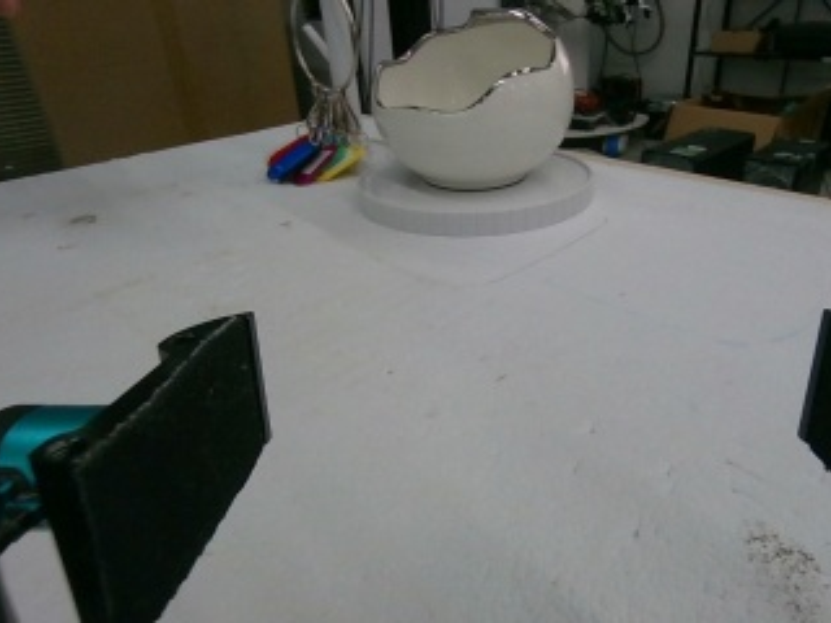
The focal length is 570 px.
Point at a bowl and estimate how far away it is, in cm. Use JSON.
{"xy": [497, 97], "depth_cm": 32.3}
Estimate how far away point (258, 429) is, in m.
0.09
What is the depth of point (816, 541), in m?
0.15
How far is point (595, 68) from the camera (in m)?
3.45
